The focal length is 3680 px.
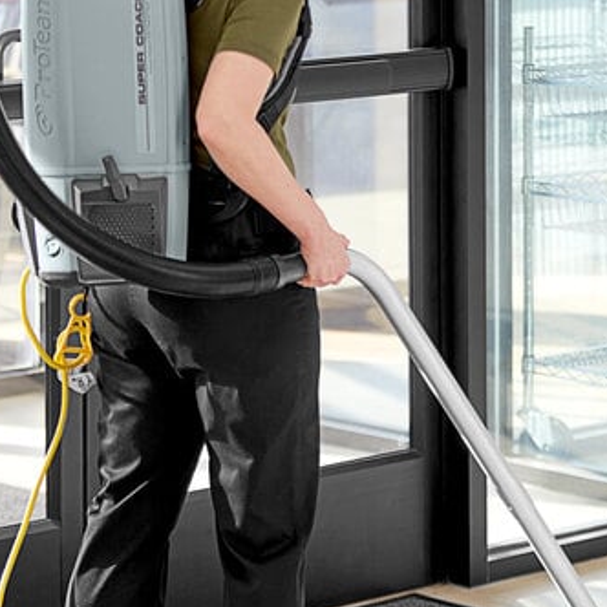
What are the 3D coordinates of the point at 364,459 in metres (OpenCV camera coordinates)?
(0.10, 0.26, 6.22)

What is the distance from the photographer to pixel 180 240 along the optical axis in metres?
3.96

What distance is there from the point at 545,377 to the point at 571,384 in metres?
0.08

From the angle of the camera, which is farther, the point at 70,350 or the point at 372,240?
the point at 372,240

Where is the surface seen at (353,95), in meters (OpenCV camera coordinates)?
(0.08, -0.34, 5.99)

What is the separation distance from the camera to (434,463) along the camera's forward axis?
249 inches

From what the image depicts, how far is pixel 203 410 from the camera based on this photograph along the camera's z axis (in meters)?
4.16

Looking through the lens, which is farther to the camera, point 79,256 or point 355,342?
point 355,342

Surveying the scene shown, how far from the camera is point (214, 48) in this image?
397cm

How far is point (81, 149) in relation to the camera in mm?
3899

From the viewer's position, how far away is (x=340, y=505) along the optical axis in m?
6.11

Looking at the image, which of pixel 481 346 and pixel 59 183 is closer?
pixel 59 183

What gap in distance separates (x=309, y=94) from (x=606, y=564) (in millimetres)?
1142

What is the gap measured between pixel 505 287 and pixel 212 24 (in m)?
2.51

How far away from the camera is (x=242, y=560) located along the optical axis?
418cm

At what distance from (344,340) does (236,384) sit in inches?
82.6

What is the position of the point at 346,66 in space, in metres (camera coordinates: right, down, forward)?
(0.07, -0.38, 5.95)

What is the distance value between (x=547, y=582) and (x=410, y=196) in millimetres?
713

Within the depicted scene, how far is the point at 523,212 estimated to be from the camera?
6.43 meters

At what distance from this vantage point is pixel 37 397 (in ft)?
18.3

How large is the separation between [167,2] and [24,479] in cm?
181
